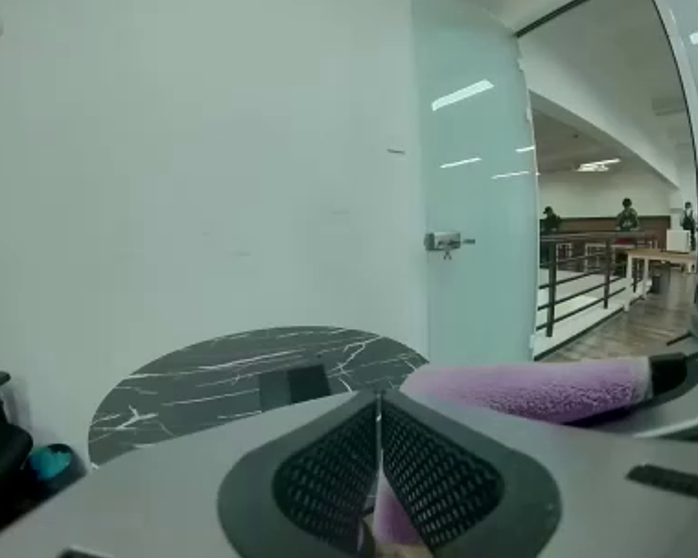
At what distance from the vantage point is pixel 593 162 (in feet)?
9.313

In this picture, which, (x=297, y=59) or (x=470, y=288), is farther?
(x=470, y=288)

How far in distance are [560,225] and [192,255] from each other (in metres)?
4.142

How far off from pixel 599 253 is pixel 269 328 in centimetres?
386.7

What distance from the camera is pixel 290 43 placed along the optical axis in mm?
933

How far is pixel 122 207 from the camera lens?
0.823 meters

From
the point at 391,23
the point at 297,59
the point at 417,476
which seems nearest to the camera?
the point at 417,476

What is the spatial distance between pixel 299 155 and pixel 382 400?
1072 millimetres

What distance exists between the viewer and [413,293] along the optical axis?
4.015ft

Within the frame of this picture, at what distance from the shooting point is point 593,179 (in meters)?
3.031

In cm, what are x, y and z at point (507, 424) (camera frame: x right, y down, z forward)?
(4.8, 4.7, 7.4)

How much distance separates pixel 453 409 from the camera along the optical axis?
3.47 inches

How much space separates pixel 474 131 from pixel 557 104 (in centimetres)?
145.3

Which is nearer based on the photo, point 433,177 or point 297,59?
point 297,59

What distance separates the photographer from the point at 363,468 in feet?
0.316

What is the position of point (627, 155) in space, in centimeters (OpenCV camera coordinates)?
(380.0, -166.1, 252.2)

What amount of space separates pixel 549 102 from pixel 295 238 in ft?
8.037

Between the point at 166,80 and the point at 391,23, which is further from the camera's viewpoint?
the point at 391,23

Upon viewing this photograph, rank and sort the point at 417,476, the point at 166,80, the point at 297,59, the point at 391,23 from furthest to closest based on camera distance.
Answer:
the point at 391,23 → the point at 297,59 → the point at 166,80 → the point at 417,476

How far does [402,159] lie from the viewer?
1152 mm

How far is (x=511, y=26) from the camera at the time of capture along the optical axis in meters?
1.220

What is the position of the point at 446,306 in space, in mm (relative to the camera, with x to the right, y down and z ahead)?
(461, 136, 1268)

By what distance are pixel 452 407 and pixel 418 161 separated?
49.77 inches
